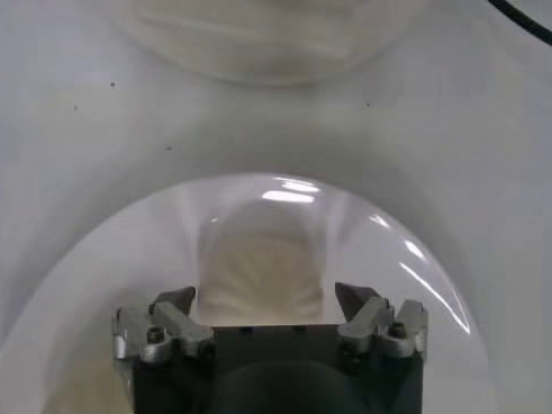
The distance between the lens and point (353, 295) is 20.8 centimetres.
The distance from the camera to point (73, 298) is 22.1 centimetres.
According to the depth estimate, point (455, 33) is 31.6 centimetres from the camera.
